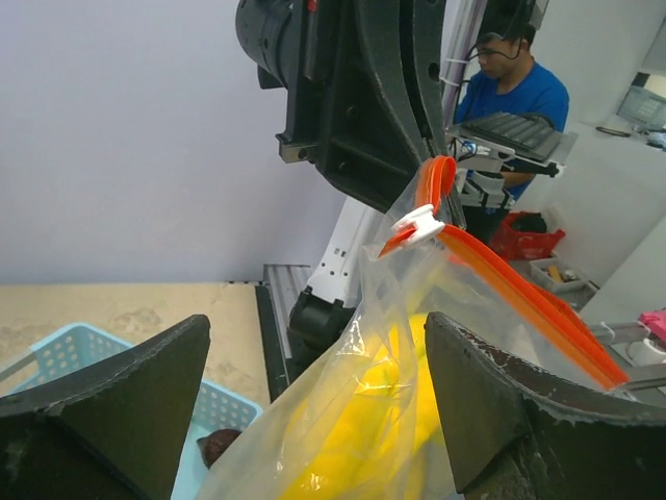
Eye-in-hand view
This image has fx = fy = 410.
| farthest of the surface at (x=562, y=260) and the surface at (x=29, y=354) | the surface at (x=562, y=260) |
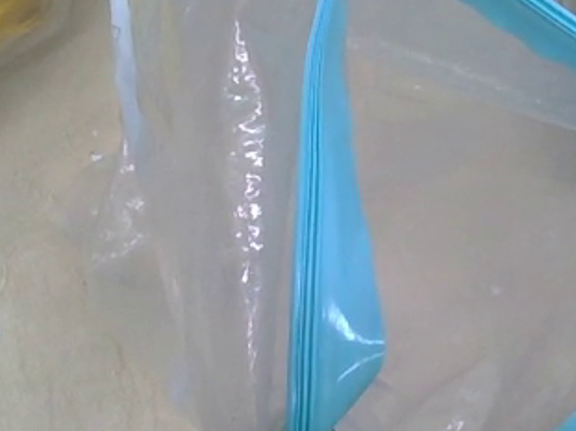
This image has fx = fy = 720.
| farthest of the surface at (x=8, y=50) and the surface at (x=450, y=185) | the surface at (x=450, y=185) |
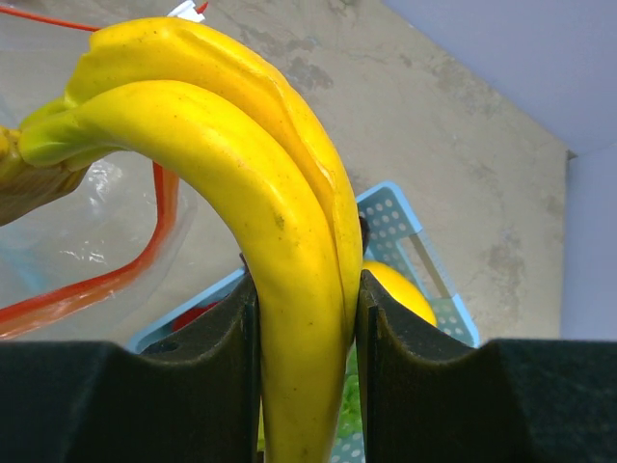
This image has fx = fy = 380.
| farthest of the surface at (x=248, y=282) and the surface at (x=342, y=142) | the surface at (x=342, y=142) |
